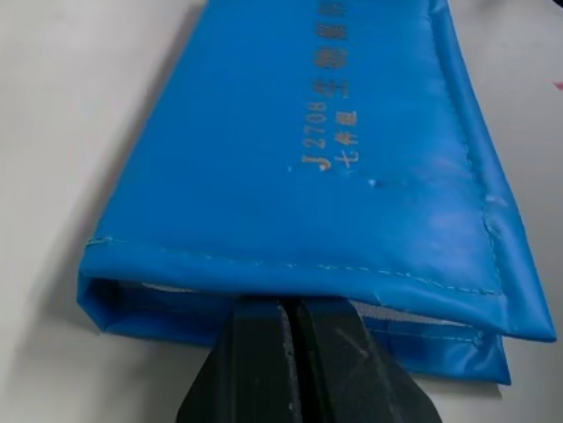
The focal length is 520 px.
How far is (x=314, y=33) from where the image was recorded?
16.7 cm

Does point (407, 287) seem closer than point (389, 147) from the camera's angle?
Yes

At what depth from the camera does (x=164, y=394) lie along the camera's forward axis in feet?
0.30

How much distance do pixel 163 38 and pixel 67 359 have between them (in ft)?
0.47

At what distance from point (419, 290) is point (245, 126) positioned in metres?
0.06

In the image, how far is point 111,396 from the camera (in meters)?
0.09

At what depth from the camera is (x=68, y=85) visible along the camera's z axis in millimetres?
169

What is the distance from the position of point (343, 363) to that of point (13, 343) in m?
0.07

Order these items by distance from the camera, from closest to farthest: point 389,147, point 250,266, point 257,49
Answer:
point 250,266
point 389,147
point 257,49

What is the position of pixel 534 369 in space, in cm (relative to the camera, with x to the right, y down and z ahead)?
(5.3, 3.3, 11.1)

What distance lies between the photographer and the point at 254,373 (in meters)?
0.07

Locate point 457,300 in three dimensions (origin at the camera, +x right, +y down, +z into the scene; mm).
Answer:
(30, 15, 91)

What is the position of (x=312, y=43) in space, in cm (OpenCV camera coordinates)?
(0.9, -5.1, 16.1)

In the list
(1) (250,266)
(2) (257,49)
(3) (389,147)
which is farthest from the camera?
(2) (257,49)

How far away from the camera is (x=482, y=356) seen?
4.06 inches

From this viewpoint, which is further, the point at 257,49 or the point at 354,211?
the point at 257,49

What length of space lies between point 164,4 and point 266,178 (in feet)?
0.50

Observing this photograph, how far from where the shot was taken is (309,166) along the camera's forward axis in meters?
0.11

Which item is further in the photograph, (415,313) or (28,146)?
(28,146)

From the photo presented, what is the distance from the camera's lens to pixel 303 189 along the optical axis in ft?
0.35

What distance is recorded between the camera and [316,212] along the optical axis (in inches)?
3.99

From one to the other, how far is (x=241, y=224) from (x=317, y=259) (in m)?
0.02
